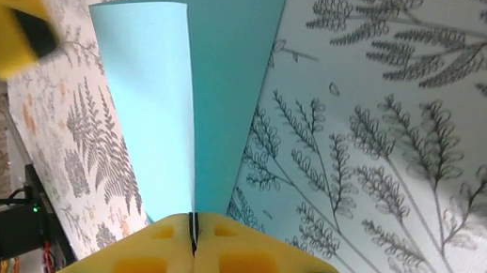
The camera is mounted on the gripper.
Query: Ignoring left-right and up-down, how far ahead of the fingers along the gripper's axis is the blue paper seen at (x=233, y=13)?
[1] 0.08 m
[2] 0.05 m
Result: [2] 0.05 m
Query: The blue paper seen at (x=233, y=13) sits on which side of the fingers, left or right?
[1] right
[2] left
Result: [1] right
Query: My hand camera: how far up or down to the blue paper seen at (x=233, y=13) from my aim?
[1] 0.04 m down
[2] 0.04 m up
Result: [2] 0.04 m up
